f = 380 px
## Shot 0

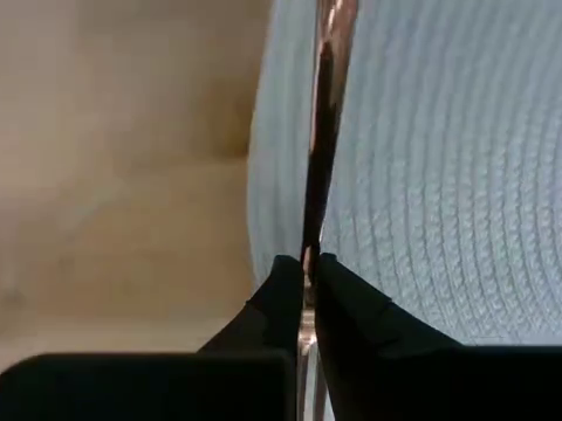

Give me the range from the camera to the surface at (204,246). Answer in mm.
117
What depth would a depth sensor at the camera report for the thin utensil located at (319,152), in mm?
112
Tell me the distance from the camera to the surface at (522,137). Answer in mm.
116
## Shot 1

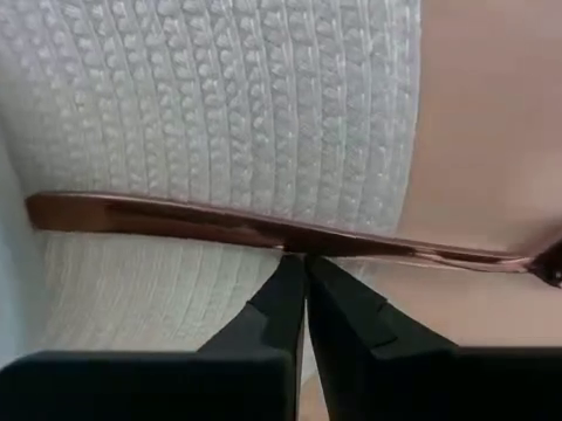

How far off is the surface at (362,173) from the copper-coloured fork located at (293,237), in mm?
25
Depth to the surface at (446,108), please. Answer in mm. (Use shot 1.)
90
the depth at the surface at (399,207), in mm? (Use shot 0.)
119
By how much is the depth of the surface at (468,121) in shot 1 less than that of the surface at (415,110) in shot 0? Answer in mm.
20
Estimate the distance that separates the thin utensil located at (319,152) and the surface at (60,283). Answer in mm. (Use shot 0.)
88
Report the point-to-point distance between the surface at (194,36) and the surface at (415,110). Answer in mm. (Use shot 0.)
66
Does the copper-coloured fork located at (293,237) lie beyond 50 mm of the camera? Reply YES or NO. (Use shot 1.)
YES
